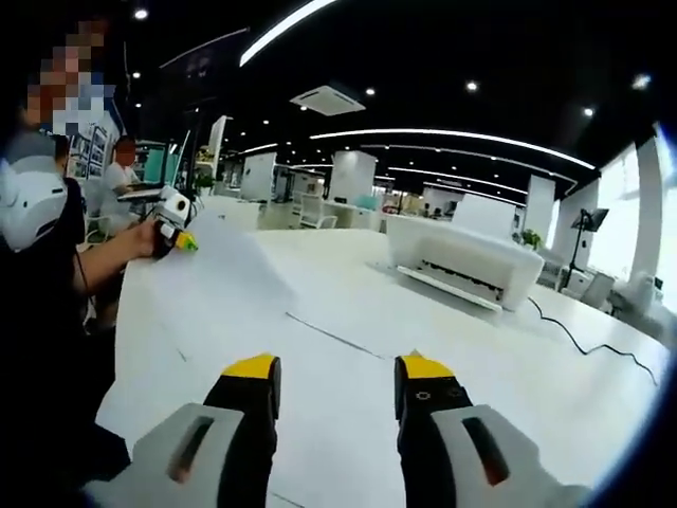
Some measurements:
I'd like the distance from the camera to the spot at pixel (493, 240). 38.5 centimetres
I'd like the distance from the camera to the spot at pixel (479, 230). 63.8 centimetres
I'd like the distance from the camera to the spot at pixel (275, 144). 494.0 centimetres
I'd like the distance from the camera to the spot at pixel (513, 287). 38.0 centimetres
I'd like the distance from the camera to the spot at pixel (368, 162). 506.5 centimetres
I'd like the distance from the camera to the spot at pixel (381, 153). 502.6 centimetres
